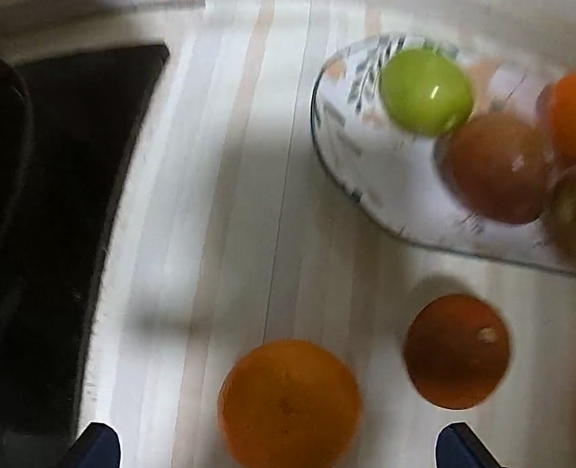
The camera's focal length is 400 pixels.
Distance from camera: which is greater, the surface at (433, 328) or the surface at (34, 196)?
The surface at (34, 196).
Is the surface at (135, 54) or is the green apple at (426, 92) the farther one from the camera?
The farther one is the surface at (135, 54).
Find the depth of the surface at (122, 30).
Depth: 11.4 inches.
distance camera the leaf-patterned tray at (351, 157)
Estimated at 8.9 inches.
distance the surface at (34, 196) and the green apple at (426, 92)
9.8 inches or so.
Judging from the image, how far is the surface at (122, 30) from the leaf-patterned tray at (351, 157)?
I'd say 9.0 inches.
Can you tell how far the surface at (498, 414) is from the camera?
Its depth is about 7.4 inches.
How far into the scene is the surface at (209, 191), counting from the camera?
It's roughly 9.1 inches from the lens.
